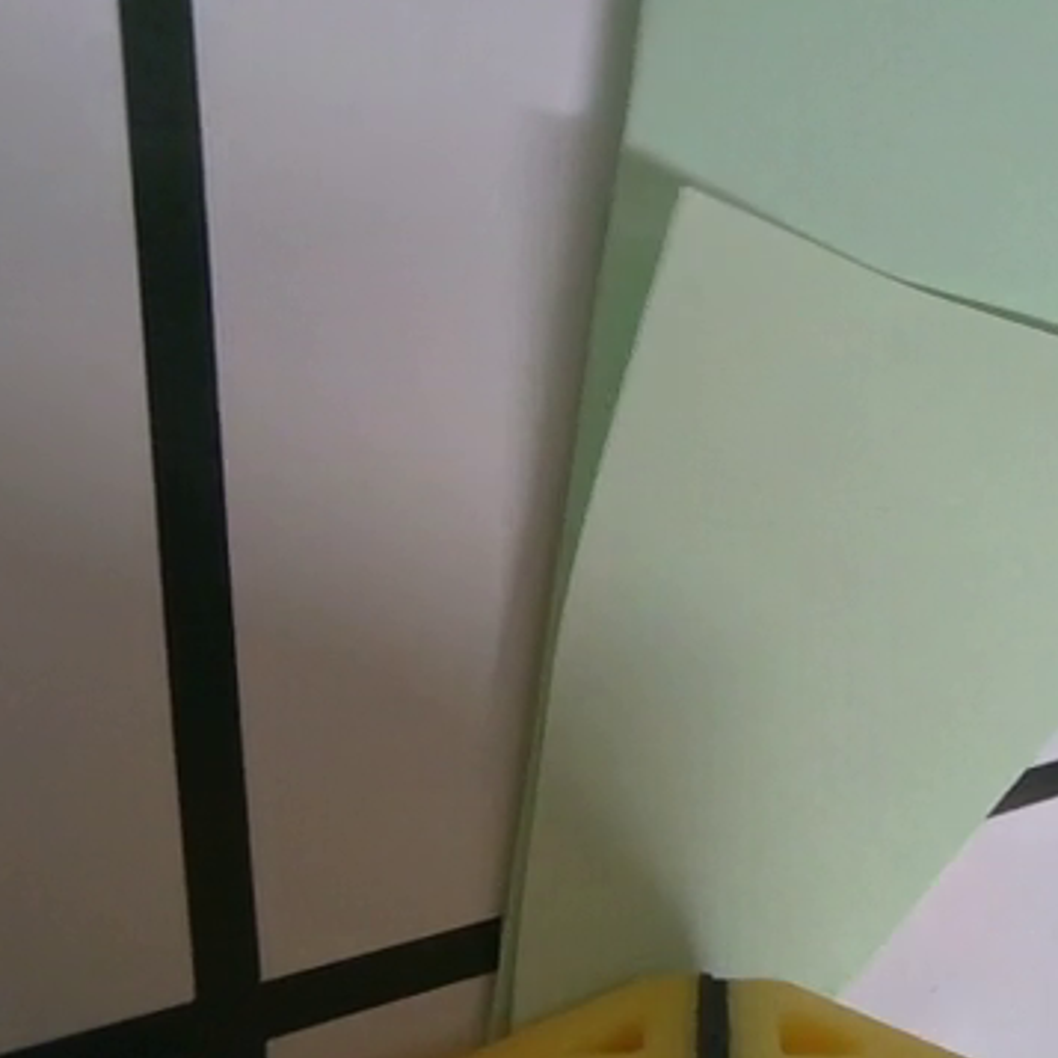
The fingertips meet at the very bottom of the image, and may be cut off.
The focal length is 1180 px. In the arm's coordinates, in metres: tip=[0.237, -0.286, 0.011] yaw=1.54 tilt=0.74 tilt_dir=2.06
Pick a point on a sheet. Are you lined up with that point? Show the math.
Sheet: at (940, 573)
Where the gripper would land if lowered vertically: (691, 1021)
Gap right in the image ≈ 0.027 m
Gap up in the image ≈ 0.036 m
Image right, in the arm's axes = (cos(yaw), sin(yaw)) = (cos(1.54), sin(1.54)) = (0.031, 1.000)
Image up, in the arm's axes = (-sin(yaw), cos(yaw)) = (-1.000, 0.031)
Move = gap right · image right + gap up · image up = 0.027 · (0.031, 1.000) + 0.036 · (-1.000, 0.031) = (-0.035, 0.028) m
Target = tip + move = (0.237, -0.286) + (-0.035, 0.028) = (0.202, -0.258) m
Distance to move = √((-0.035)² + 0.028²) = 0.045 m
Lined up (within 0.02 m)? 0.045 ≥ 0.02, so no
